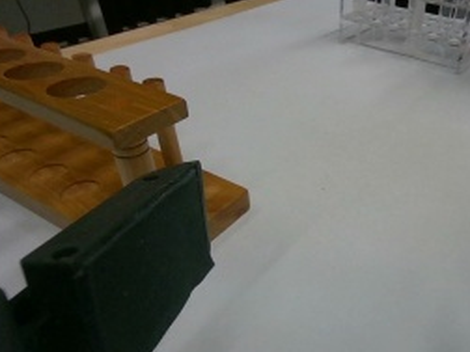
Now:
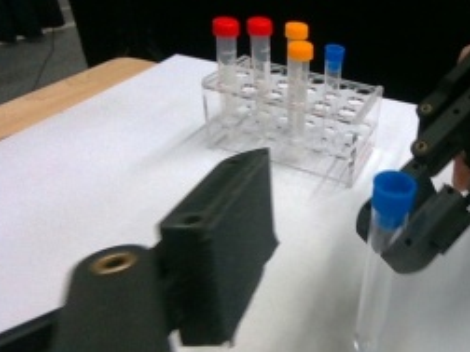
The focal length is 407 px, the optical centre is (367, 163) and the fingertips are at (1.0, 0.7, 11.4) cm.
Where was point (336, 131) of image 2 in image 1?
[451, 20]
